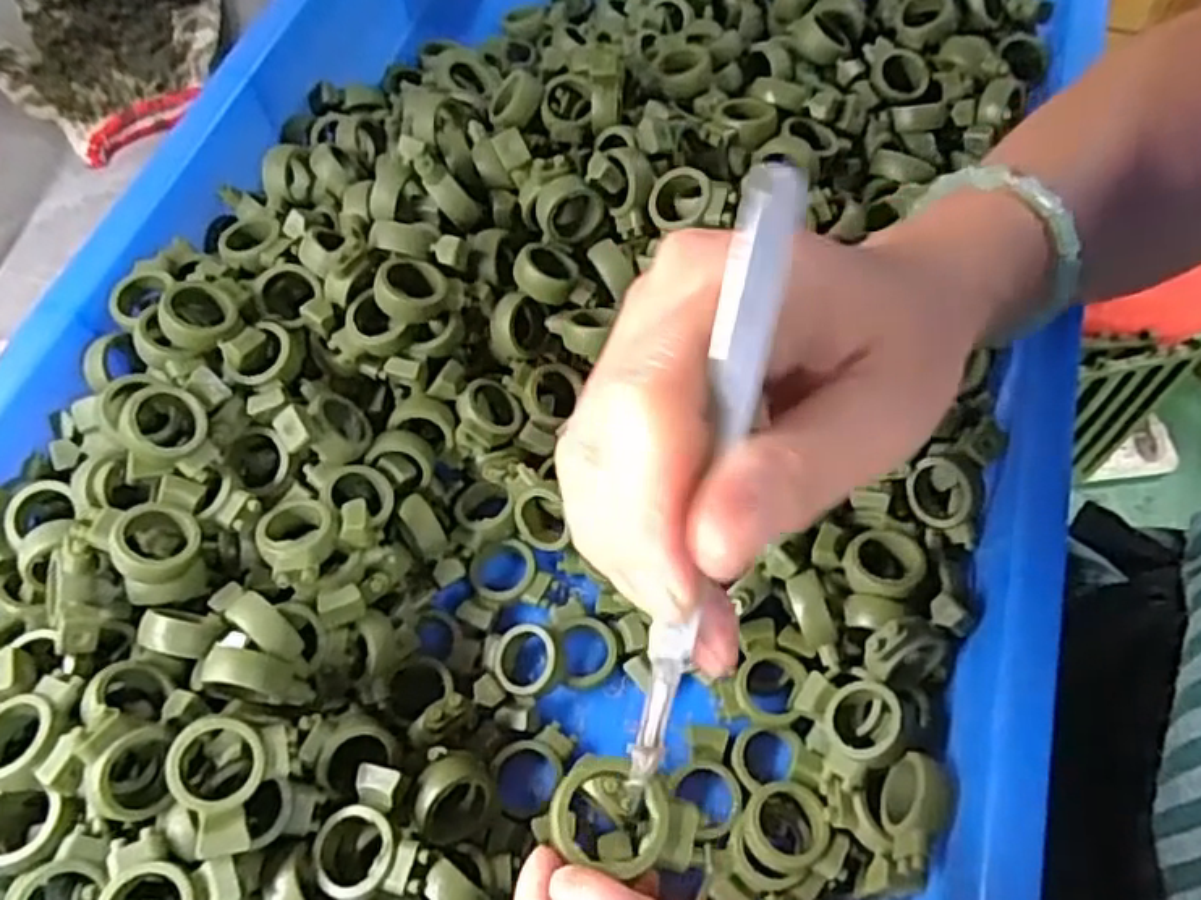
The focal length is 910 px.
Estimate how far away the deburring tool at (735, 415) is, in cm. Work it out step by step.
Edges: (779, 162), (644, 787)
True span parallel to the image plane ≈ 13.0 cm
Apparent span = √((779 - 644)² + (787 - 162)²) = 639 px
Distance = focal length · true span / apparent span = 910 · 13.0 / 639 = 18.5 cm
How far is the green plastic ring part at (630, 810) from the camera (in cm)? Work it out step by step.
Edges: (547, 824), (695, 824)
True span parallel to the image plane ≈ 3.3 cm
Apparent span = 695 - 547 = 148 px
Distance = focal length · true span / apparent span = 910 · 3.3 / 148 = 20.3 cm
